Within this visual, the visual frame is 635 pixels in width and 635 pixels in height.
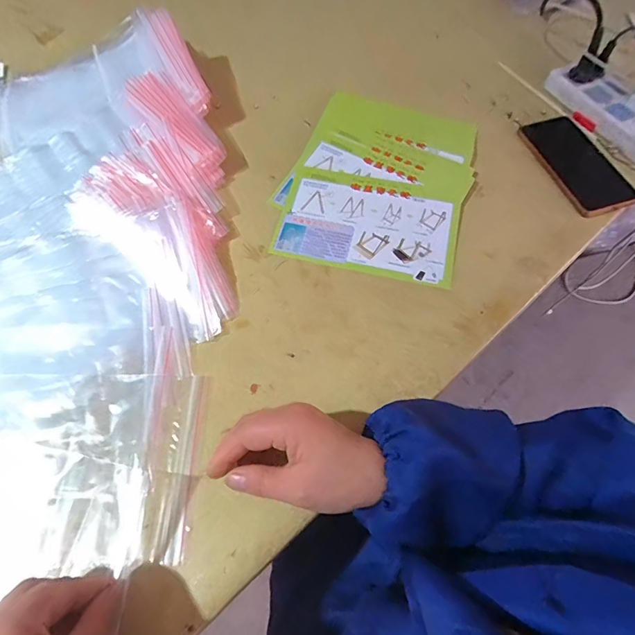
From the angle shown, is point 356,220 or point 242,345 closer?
point 242,345

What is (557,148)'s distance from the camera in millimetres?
595

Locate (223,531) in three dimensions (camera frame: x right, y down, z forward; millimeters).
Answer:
(-78, 177, 340)

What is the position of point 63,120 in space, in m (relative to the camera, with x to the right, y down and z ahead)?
(-0.334, -0.259, 0.541)

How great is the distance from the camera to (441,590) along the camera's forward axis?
0.792ft

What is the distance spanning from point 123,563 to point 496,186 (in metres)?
0.550

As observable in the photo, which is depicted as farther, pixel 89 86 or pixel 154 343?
pixel 89 86

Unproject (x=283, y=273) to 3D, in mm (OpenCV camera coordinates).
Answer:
(-38, -49, 458)

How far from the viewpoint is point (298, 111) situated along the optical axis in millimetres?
587

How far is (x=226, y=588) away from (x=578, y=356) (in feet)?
3.909

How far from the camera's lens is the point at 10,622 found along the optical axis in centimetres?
23.5

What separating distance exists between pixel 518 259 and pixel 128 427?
447 mm

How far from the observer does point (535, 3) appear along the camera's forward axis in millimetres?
667

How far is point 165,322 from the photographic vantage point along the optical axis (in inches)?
16.56

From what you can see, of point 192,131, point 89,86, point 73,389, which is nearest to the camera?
point 73,389

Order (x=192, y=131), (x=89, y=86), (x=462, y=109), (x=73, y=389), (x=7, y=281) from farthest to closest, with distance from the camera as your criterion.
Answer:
1. (x=462, y=109)
2. (x=89, y=86)
3. (x=192, y=131)
4. (x=7, y=281)
5. (x=73, y=389)

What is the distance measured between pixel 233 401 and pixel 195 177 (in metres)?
0.276

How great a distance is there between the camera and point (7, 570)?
0.321 metres

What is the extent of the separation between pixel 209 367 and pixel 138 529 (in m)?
0.148

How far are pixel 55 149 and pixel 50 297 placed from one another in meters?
0.219

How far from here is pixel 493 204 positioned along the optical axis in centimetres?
50.0

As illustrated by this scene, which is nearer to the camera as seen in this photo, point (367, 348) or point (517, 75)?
point (367, 348)

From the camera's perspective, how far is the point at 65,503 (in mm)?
346
